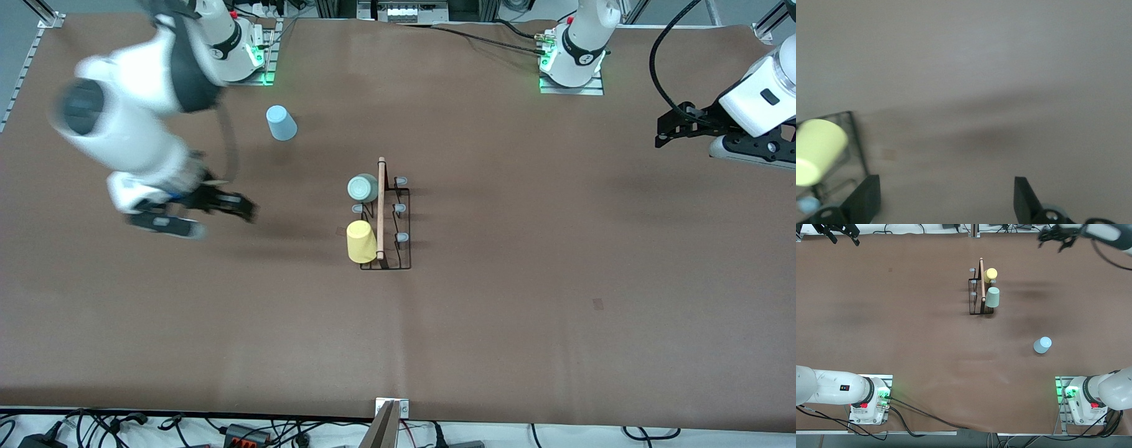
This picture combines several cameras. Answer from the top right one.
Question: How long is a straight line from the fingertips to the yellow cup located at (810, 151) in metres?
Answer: 0.240

